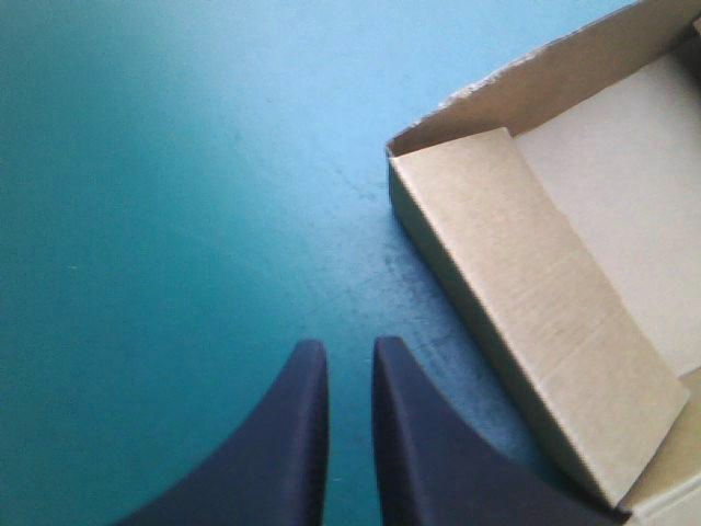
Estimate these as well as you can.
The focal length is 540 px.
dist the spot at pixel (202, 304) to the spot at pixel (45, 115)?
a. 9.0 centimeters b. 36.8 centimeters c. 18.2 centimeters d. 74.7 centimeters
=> c. 18.2 centimeters
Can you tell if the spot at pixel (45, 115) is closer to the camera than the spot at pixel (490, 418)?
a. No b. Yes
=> a. No
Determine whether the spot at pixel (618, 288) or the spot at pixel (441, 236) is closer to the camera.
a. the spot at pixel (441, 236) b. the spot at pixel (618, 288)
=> a. the spot at pixel (441, 236)
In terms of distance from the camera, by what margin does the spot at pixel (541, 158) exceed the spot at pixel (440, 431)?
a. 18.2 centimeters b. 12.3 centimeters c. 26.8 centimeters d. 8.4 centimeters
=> c. 26.8 centimeters
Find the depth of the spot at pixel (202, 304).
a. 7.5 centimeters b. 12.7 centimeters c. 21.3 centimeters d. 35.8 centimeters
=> d. 35.8 centimeters
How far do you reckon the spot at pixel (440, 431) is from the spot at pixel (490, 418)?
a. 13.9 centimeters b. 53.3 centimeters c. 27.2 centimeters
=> c. 27.2 centimeters
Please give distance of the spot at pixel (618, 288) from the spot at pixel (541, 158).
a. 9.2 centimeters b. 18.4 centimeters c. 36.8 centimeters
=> a. 9.2 centimeters
